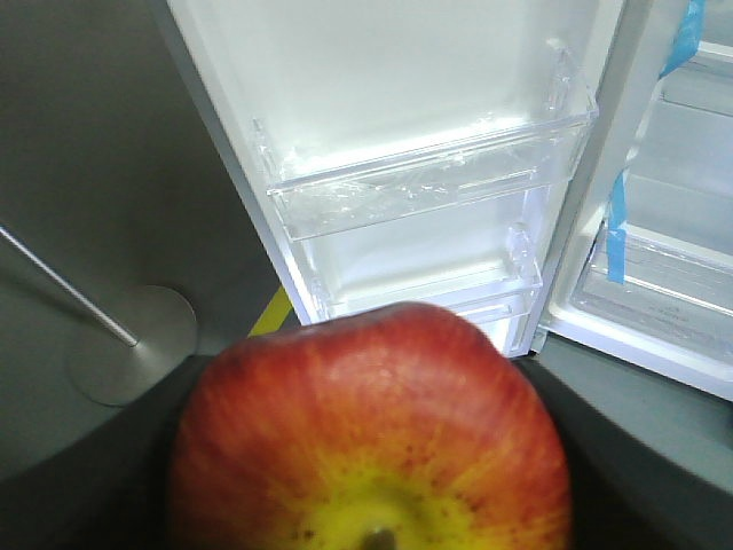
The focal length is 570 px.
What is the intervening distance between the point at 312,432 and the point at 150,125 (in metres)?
1.748

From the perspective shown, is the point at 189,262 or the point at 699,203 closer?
the point at 699,203

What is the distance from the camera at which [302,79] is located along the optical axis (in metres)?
0.463

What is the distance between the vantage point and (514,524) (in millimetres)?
82

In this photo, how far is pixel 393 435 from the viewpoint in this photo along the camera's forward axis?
0.277 ft

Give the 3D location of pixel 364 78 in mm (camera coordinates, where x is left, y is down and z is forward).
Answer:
(1, -149, 476)

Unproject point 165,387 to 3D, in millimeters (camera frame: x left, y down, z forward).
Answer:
(34, 23, 98)

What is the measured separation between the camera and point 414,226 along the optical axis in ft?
2.201

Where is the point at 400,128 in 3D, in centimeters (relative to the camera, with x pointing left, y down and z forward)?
(-3.2, -11.9, 53.3)

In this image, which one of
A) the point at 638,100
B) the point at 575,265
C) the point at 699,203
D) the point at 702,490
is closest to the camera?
the point at 702,490

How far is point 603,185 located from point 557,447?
2.406ft

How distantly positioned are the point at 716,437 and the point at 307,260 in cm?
83.8

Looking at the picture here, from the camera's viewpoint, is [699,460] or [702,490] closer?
[702,490]

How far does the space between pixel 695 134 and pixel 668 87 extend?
10.9 centimetres

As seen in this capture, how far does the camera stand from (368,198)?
488mm

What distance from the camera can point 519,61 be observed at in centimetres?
49.6

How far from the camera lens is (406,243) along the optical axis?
27.46 inches

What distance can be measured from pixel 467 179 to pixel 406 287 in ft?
1.005

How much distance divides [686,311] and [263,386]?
0.995 meters

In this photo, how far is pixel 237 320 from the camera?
49.98 inches

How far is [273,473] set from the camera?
0.082 m

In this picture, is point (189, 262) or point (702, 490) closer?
point (702, 490)

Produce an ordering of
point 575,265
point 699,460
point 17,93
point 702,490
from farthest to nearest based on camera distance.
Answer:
point 17,93 > point 699,460 > point 575,265 > point 702,490
